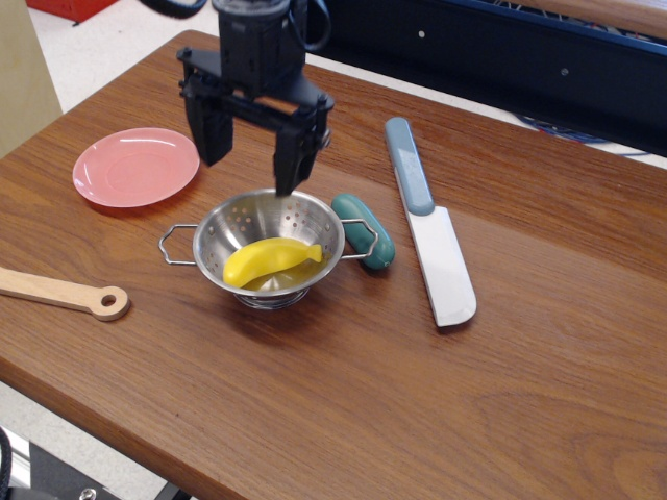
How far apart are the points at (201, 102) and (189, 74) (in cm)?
2.3
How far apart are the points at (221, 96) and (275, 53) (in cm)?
4.9
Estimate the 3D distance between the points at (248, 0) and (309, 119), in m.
0.068
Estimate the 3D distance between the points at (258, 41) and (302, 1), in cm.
3.9
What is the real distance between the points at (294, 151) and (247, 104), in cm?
4.2
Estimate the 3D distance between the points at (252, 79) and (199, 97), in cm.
4.3
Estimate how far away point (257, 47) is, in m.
0.324
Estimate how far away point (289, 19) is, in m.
0.335
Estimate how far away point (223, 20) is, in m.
0.325
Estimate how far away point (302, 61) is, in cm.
36.8
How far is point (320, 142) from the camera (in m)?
0.350
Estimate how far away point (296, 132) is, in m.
0.343
